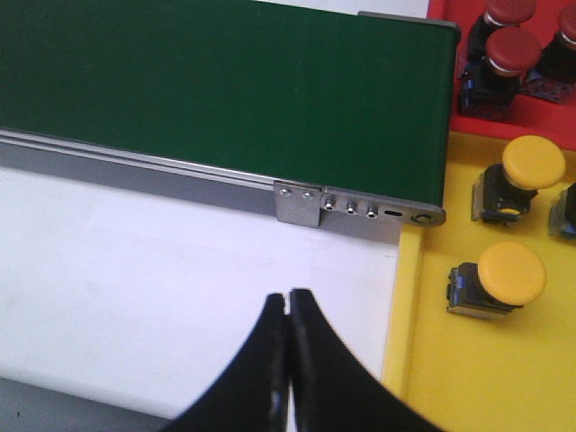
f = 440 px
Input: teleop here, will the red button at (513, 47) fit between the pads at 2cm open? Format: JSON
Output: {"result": false}
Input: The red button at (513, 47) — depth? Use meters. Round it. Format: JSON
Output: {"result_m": 0.32}
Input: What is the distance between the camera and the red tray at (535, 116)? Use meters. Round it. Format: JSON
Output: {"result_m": 0.38}
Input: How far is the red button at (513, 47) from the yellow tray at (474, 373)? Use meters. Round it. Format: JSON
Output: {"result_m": 0.23}
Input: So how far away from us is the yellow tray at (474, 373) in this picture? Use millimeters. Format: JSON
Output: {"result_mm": 305}
